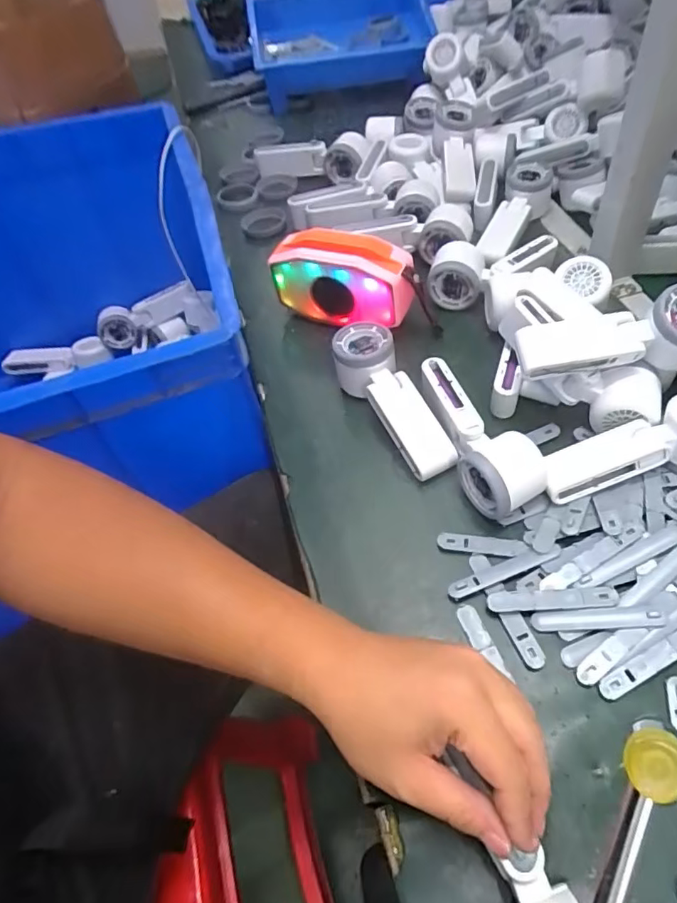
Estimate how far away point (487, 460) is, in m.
0.455
